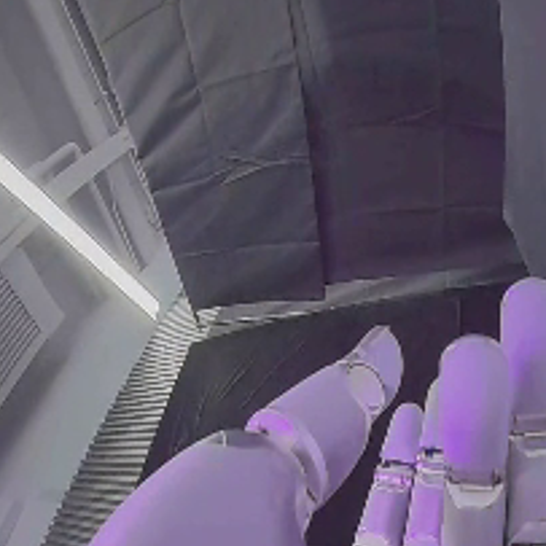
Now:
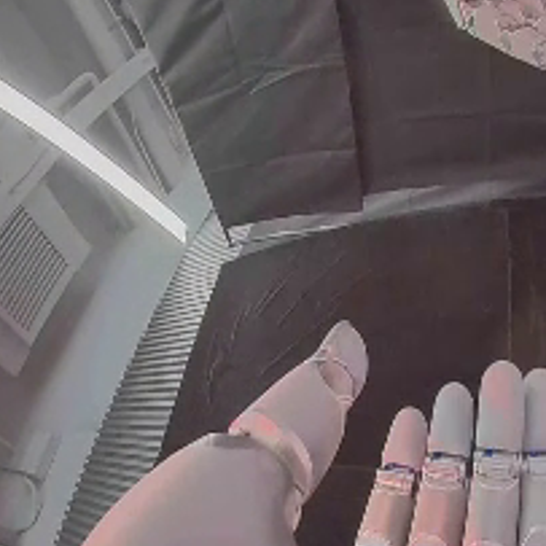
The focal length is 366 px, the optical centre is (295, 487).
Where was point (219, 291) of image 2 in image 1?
[186, 371]
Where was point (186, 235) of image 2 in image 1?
[157, 313]
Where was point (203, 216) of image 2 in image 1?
[173, 296]
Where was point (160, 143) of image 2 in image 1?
[135, 221]
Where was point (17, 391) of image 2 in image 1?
out of view
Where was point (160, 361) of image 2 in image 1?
[126, 436]
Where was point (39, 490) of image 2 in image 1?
out of view
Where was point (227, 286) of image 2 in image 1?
[194, 366]
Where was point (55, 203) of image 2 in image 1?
[31, 268]
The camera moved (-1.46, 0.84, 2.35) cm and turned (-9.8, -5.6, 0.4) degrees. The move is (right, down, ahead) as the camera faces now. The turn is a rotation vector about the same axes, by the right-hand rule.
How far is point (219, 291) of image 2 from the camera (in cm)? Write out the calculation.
In image 1: (186, 371)
Lens distortion: too large to triangulate
Depth by eye ≈ 136.3 cm
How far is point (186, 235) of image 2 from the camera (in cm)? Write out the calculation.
In image 1: (157, 313)
Lens distortion: too large to triangulate
Depth by eye ≈ 178.6 cm
